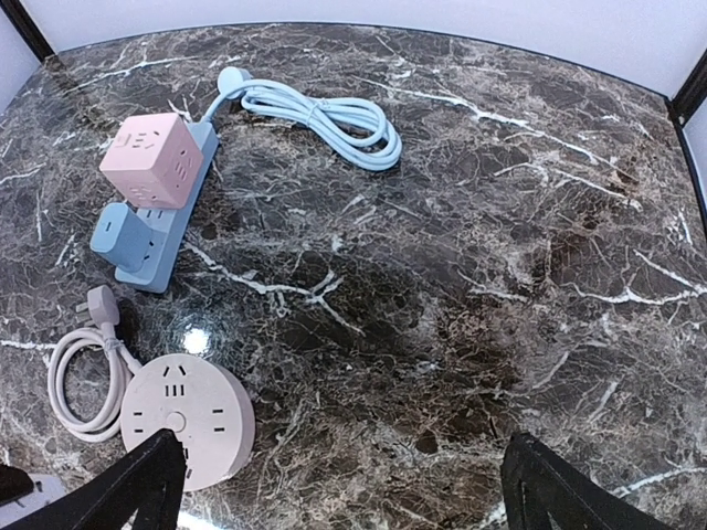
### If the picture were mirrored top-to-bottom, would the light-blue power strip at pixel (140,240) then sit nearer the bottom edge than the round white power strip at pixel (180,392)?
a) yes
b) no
a)

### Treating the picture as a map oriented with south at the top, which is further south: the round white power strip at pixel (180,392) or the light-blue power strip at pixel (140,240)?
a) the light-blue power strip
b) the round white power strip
a)

